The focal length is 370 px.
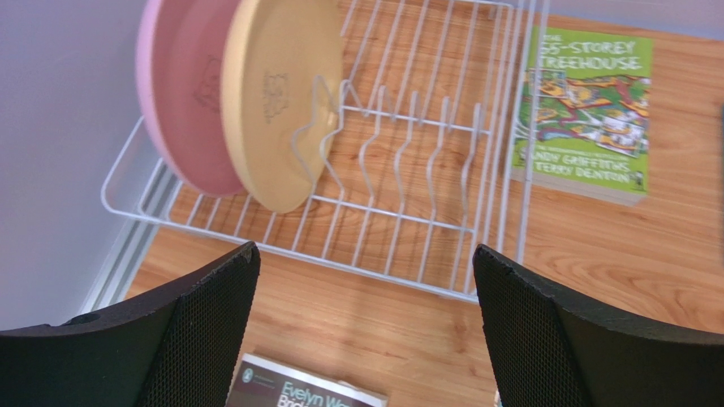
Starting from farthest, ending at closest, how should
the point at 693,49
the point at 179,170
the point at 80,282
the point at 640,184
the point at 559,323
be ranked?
the point at 693,49 → the point at 80,282 → the point at 640,184 → the point at 179,170 → the point at 559,323

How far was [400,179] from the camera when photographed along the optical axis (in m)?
0.394

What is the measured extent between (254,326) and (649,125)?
0.470 meters

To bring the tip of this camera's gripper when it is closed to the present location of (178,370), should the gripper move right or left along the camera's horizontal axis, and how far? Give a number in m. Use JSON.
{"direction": "left", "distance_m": 0.043}

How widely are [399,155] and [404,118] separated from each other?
0.136 feet

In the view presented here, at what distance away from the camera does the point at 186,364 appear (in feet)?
0.293

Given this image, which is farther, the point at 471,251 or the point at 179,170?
the point at 471,251

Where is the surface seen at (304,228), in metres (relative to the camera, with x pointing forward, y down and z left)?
(0.378, 0.022, 0.065)

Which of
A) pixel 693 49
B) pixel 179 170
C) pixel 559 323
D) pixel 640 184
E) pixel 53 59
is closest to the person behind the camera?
pixel 559 323

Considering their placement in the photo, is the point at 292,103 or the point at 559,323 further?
the point at 292,103

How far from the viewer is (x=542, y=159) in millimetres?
367

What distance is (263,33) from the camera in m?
0.274

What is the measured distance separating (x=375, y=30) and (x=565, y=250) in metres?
0.347

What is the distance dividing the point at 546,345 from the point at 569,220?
1.065ft

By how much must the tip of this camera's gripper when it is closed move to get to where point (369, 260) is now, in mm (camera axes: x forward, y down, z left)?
(214, 34, -3)

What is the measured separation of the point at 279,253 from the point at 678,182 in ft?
1.372

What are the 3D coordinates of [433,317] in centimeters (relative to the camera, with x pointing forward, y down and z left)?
(34.0, 10.3, -6.2)

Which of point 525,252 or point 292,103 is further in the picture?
point 525,252

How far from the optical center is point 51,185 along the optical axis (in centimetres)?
33.5

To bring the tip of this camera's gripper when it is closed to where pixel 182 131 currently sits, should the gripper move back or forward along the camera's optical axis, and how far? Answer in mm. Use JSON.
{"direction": "forward", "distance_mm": 118}

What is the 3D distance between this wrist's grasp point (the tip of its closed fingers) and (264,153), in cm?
17.2

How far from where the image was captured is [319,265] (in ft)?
1.191

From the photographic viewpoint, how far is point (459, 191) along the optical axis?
38.5 cm

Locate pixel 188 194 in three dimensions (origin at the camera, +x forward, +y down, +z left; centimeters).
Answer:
(39.8, -1.4, 19.4)

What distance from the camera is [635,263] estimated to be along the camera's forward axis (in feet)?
1.146

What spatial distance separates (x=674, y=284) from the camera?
34.1 cm

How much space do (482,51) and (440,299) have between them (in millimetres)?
308
